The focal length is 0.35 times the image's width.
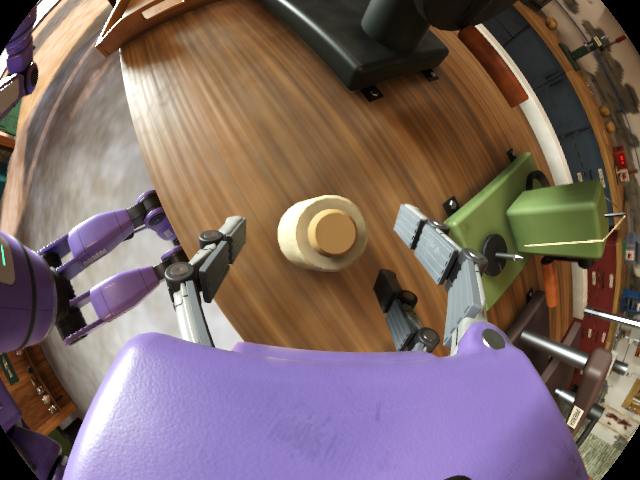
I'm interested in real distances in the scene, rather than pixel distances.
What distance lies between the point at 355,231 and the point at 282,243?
9.5 cm

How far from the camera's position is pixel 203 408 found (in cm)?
1.9

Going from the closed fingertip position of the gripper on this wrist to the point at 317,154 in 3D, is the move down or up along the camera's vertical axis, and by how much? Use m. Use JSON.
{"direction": "up", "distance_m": 0.098}

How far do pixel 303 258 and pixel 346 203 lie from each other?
0.105ft

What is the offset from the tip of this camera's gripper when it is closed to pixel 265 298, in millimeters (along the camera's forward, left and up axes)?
(80, 57, -57)

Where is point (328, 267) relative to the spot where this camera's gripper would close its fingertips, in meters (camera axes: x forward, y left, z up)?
(-0.046, -0.005, -0.007)

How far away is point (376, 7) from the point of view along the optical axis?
0.139m

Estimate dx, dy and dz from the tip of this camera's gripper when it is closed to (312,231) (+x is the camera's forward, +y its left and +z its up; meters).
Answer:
(-0.056, 0.002, 0.009)

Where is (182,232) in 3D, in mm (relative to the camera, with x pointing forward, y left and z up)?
(216, 153, 8)

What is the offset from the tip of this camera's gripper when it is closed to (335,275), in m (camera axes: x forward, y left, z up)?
(0.087, -0.017, -0.032)

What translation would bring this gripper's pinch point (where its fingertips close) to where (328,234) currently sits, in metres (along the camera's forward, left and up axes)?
(-0.056, -0.004, 0.008)

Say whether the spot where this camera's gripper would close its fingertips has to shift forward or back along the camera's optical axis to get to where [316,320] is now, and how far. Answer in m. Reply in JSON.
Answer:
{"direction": "forward", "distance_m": 0.086}

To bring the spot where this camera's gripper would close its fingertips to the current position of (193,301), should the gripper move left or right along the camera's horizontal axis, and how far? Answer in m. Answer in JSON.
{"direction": "left", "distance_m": 0.046}

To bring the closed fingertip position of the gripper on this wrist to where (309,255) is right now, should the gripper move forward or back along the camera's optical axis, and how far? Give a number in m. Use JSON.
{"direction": "back", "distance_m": 0.047}

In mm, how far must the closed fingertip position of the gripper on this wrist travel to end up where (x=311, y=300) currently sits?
104

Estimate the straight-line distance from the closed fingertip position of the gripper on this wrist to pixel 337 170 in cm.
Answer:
11.8

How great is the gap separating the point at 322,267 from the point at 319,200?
0.100ft

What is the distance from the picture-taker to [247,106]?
21.9 centimetres

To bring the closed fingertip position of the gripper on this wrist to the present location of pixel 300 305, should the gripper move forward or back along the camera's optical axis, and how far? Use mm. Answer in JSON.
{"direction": "forward", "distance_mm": 84}

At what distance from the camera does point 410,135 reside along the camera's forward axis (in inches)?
9.45
